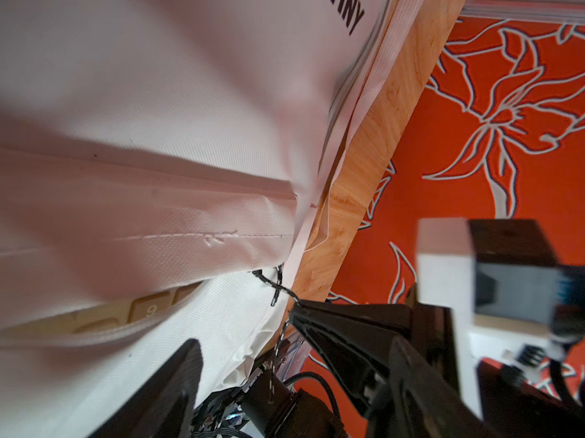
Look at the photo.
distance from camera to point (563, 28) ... 456 mm
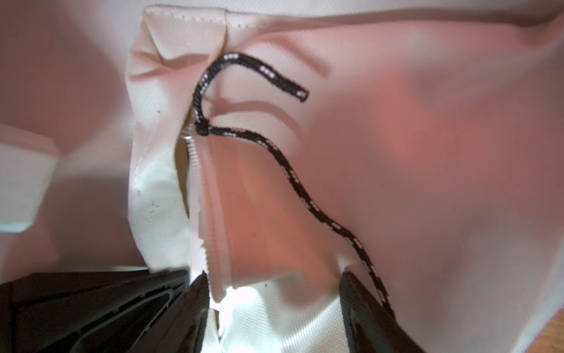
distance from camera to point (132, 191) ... 106 mm
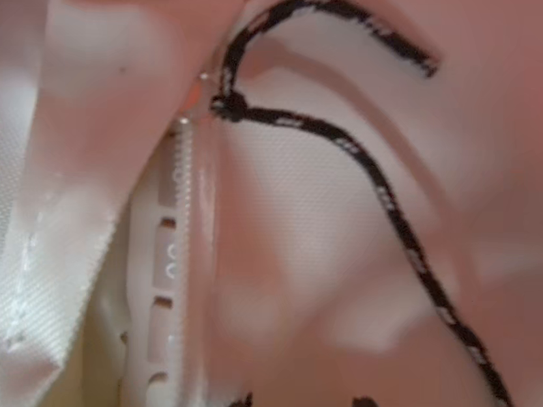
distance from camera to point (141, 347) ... 117 mm
